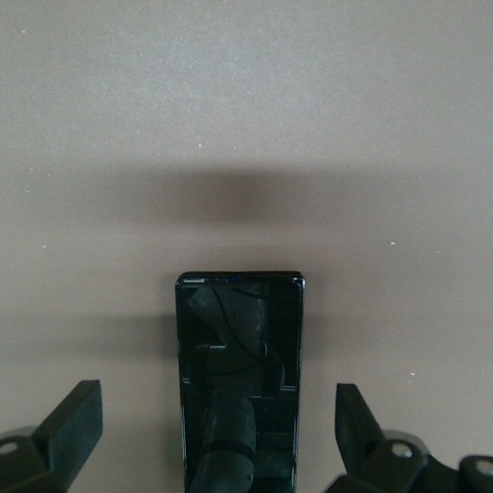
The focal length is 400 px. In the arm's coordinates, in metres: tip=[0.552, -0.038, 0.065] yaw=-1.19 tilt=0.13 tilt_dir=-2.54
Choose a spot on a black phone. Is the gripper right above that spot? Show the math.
Black phone: at (238, 318)
Going straight down, the gripper lands at: (225, 329)
Error right in the picture ~ 0.007 m
Error up in the picture ~ 0.007 m
Picture right, in the arm's axes = (cos(yaw), sin(yaw)) = (cos(-1.19), sin(-1.19)) = (0.372, -0.928)
Picture up, in the arm's axes = (-sin(yaw), cos(yaw)) = (0.928, 0.372)
Move = error right * picture right + error up * picture up = 0.007 * (0.372, -0.928) + 0.007 * (0.928, 0.372) = (0.009, -0.004) m
Goal = tip + move = (0.552, -0.038) + (0.009, -0.004) = (0.561, -0.042) m
Distance to move = sqrt(0.009**2 + (-0.004)**2) = 0.010 m
Lined up (within 0.02 m)? 0.010 < 0.02, so yes
